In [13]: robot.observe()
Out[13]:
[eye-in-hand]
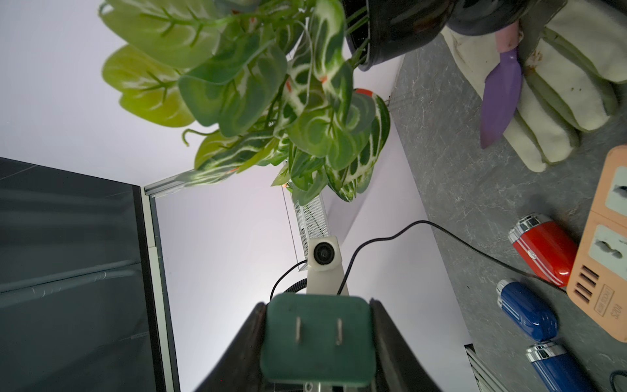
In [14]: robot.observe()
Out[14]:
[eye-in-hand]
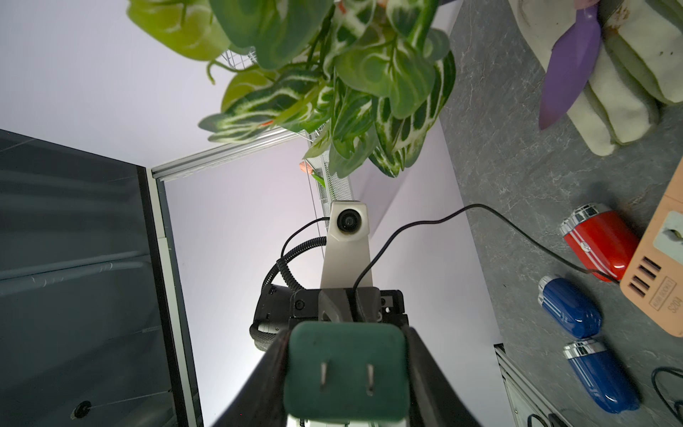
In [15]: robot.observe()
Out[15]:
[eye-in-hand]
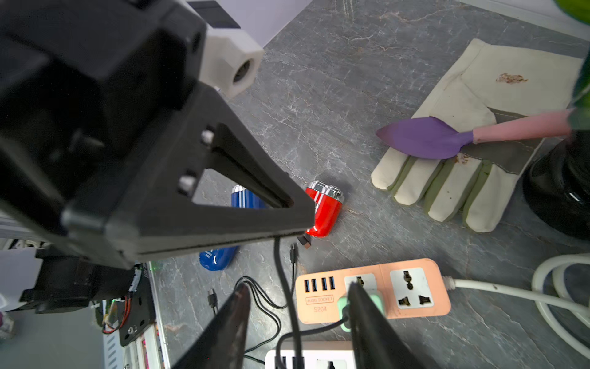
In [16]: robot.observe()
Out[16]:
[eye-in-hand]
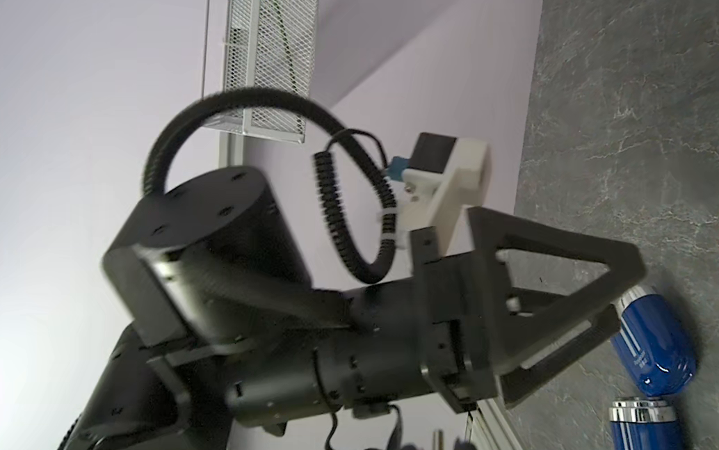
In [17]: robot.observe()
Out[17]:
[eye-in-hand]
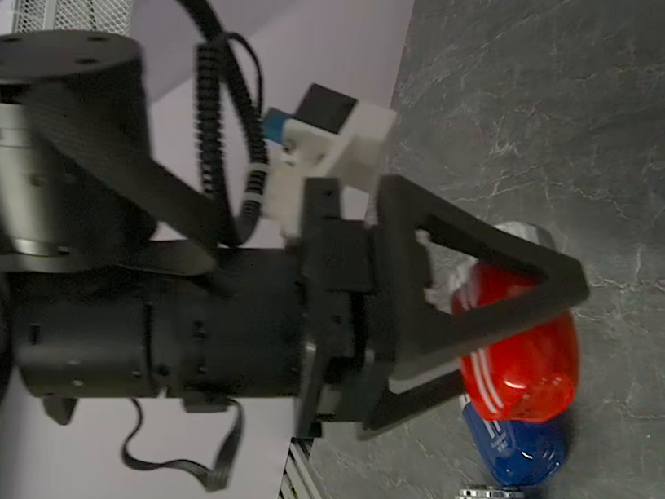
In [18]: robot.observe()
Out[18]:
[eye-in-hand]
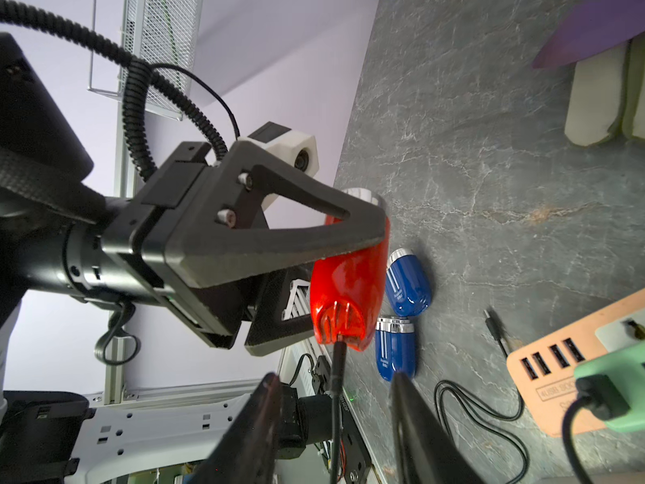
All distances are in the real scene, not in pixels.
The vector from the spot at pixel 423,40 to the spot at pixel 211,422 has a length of 55.8 centimeters.
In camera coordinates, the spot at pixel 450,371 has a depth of 27.5 centimeters.
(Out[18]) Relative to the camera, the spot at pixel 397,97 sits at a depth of 40.7 centimeters.
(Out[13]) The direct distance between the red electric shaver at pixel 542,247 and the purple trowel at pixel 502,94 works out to 16.4 centimeters.
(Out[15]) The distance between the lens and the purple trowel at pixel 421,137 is 27.9 centimeters.
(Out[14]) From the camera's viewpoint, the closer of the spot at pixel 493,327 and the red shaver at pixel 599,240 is the red shaver at pixel 599,240.
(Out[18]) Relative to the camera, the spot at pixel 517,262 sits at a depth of 22.5 centimeters.
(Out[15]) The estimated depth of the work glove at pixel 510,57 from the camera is 28.1 centimeters.
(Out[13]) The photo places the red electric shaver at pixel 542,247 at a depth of 23.7 centimeters.
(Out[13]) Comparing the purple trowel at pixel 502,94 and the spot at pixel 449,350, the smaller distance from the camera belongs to the purple trowel at pixel 502,94.
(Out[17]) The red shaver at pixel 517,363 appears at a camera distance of 19.4 centimeters.
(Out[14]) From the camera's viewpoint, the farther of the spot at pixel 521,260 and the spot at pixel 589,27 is the spot at pixel 521,260.
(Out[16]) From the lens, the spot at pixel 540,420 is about 52.6 centimeters away.
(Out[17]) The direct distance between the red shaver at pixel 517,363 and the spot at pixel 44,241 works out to 15.5 centimeters.
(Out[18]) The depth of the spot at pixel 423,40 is 36.6 centimeters.
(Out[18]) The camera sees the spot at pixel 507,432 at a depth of 22.1 centimeters.
